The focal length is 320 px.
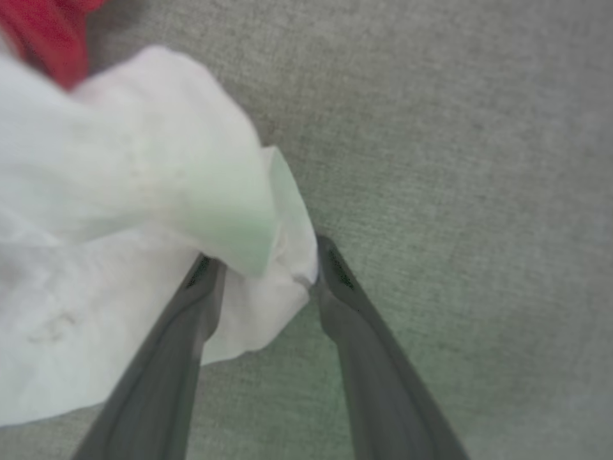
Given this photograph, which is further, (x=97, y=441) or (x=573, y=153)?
(x=573, y=153)

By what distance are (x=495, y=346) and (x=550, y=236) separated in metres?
0.042

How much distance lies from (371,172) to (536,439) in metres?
0.133

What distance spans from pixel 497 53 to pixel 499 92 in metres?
0.011

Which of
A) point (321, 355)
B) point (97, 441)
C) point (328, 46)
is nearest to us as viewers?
point (97, 441)

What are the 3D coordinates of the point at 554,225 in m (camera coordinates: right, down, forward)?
(0.082, -0.001, 0.113)

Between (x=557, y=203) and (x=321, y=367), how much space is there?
0.313ft

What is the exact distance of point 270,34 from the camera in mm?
84

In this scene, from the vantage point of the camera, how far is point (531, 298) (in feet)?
0.385

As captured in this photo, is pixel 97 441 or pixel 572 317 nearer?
pixel 97 441

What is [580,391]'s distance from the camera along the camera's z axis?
13.3 cm

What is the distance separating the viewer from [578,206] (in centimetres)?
11.3

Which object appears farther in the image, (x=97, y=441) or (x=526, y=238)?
(x=526, y=238)

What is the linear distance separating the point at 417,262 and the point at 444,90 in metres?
0.052

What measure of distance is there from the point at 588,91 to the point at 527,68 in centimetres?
2.5

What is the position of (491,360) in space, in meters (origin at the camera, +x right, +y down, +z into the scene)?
(0.066, 0.047, 0.120)

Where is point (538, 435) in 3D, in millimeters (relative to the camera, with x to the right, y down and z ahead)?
(94, 83, 134)

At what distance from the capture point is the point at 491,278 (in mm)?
112

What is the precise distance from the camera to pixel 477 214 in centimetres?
10.5

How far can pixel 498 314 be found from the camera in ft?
0.380

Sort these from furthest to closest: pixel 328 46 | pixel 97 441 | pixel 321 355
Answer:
pixel 321 355
pixel 328 46
pixel 97 441

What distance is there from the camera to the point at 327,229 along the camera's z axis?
96 mm

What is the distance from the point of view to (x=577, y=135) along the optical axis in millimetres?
107
